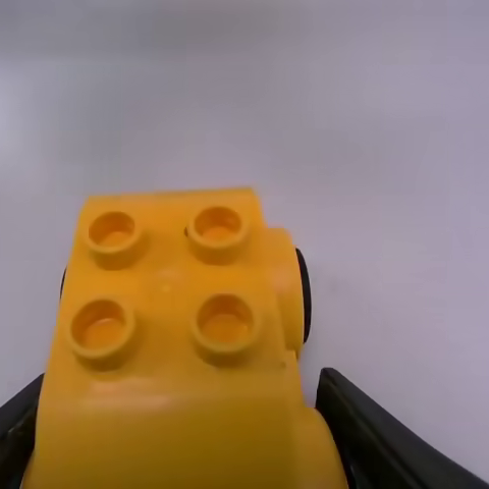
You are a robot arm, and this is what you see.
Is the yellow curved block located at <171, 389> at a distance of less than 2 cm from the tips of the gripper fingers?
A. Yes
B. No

B.

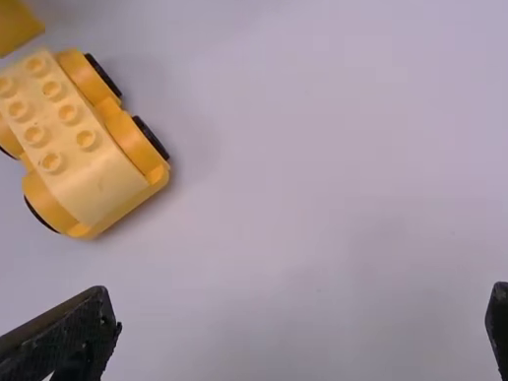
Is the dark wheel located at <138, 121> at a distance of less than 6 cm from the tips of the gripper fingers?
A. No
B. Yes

A.

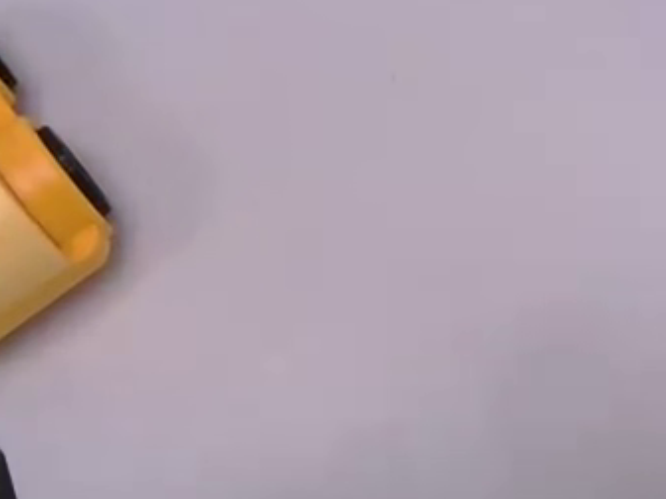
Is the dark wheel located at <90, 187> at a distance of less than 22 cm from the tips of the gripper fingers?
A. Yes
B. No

A.

